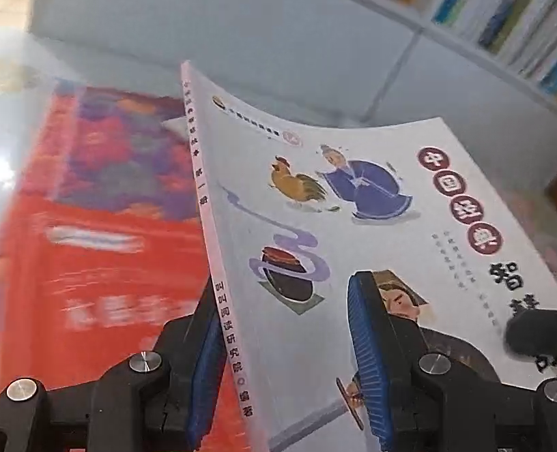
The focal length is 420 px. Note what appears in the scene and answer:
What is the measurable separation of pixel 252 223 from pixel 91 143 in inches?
9.30

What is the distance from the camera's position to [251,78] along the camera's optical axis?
0.526 meters

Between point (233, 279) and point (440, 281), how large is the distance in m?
0.095

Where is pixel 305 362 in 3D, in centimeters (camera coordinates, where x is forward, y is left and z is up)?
(11.8, -0.8, -4.0)

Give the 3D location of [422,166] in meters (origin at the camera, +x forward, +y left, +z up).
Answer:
(0.210, -0.075, 0.030)

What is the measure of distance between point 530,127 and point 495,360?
69.8 centimetres

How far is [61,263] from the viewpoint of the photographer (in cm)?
20.0

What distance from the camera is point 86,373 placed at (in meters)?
0.169

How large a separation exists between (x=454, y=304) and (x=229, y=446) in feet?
0.388

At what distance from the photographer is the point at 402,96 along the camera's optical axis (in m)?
0.587

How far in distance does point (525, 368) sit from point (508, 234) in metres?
0.069

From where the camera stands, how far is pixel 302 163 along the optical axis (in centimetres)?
17.5

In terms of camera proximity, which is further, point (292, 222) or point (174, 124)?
point (174, 124)

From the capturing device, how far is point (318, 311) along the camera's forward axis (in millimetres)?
132

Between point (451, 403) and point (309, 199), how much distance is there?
0.352ft

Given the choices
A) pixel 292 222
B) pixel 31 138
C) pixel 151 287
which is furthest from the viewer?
pixel 31 138

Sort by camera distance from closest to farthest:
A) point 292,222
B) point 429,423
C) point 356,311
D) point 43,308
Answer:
point 429,423 → point 356,311 → point 292,222 → point 43,308

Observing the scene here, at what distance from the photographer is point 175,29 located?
1.497 feet

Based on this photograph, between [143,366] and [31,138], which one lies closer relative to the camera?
[143,366]

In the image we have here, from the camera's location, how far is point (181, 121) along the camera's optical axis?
38.6cm

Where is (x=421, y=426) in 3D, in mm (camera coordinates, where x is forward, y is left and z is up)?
(68, -26, -38)

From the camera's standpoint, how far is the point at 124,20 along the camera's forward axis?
433 mm
